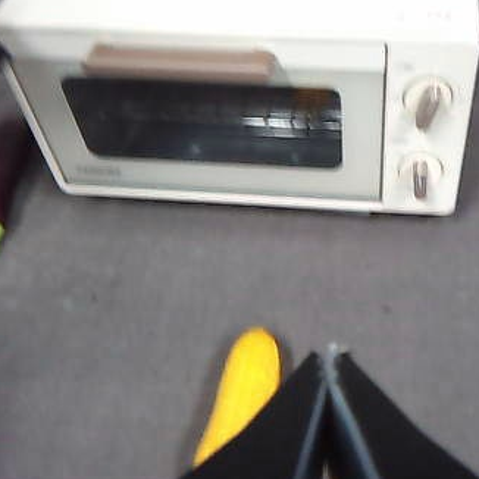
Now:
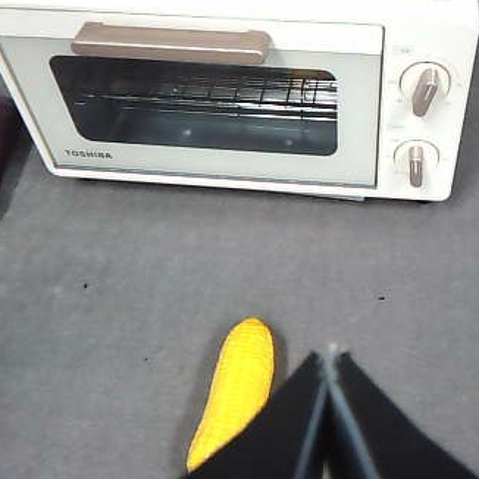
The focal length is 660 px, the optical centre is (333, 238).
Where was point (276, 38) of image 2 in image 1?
[281, 57]
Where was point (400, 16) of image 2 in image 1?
[401, 34]
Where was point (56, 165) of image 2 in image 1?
[67, 182]
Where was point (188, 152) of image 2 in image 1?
[197, 168]
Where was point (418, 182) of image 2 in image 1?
[422, 196]
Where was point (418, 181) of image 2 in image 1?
[422, 195]
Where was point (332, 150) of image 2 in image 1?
[337, 165]
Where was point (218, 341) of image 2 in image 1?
[224, 352]
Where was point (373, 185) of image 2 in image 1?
[379, 199]
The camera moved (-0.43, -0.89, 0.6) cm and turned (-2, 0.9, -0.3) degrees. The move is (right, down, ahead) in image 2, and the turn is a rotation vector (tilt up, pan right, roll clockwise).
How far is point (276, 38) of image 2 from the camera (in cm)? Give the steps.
Match in image 1: (281, 57)
Lens distortion: small
Corrected for the turn = (281, 57) rotated by (2, -0.9, 0.3) degrees = (271, 31)
Shift in y = 31 - 38 = -7 px, too small to triangulate
Depth: about 46.6 cm
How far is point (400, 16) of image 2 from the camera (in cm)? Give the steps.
Match in image 1: (401, 34)
Lens distortion: small
Corrected for the turn = (401, 34) rotated by (2, -0.9, 0.3) degrees = (392, 9)
Shift in x = 392 - 400 = -8 px, too small to triangulate
Depth: about 44.9 cm
